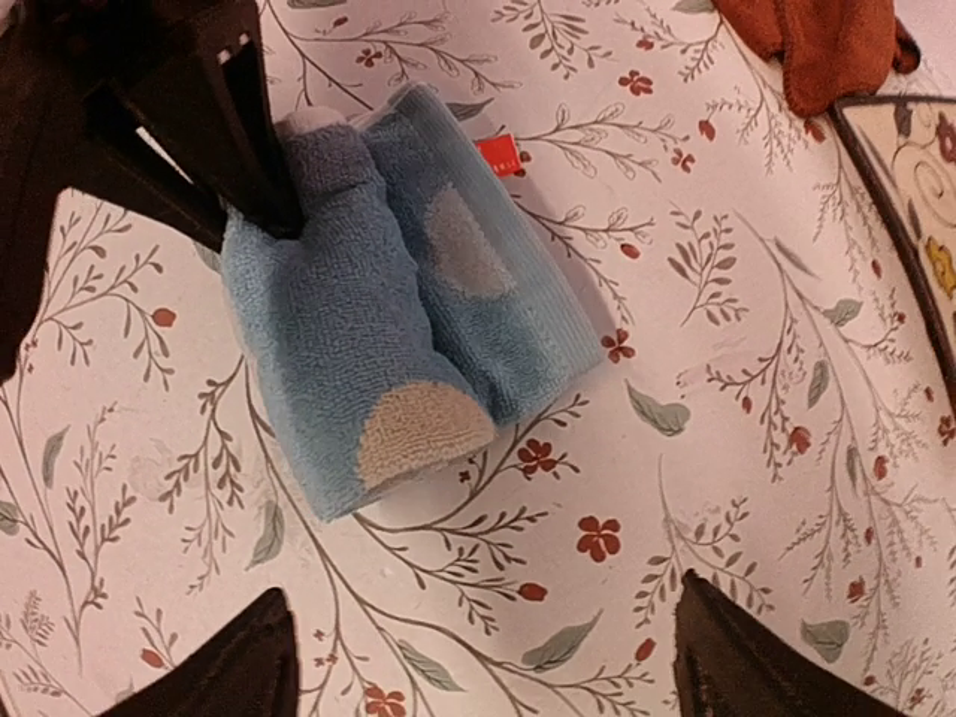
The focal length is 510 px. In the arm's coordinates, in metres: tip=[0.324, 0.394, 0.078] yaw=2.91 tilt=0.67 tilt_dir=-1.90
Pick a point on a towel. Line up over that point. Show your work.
Towel: at (841, 45)
Spot straight below the gripper: (471, 559)
Error right in the picture ≈ 0.218 m
Error up in the picture ≈ 0.246 m
Picture right, in the arm's axes = (cos(yaw), sin(yaw)) = (cos(2.91), sin(2.91)) = (-0.973, 0.230)
Picture up, in the arm's axes = (-sin(yaw), cos(yaw)) = (-0.230, -0.973)
Move = error right * picture right + error up * picture up = 0.218 * (-0.973, 0.230) + 0.246 * (-0.230, -0.973) = (-0.269, -0.189) m
Goal = tip + move = (0.324, 0.394) + (-0.269, -0.189) = (0.055, 0.205) m
Length of the move = sqrt((-0.269)^2 + (-0.189)^2) = 0.329 m
Lined up before the move (within 0.02 m)? 0.329 >= 0.02, so no
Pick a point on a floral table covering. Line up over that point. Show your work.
Floral table covering: at (758, 439)
Spot straight below the gripper: (471, 559)
Error right in the picture ≈ 0.111 m
Error up in the picture ≈ 0.035 m
Picture right, in the arm's axes = (cos(yaw), sin(yaw)) = (cos(2.91), sin(2.91)) = (-0.973, 0.230)
Picture up, in the arm's axes = (-sin(yaw), cos(yaw)) = (-0.230, -0.973)
Move = error right * picture right + error up * picture up = 0.111 * (-0.973, 0.230) + 0.035 * (-0.230, -0.973) = (-0.116, -0.009) m
Goal = tip + move = (0.324, 0.394) + (-0.116, -0.009) = (0.208, 0.385) m
Length of the move = sqrt((-0.116)^2 + (-0.009)^2) = 0.116 m
Lined up before the move (within 0.02 m)? 0.116 >= 0.02, so no
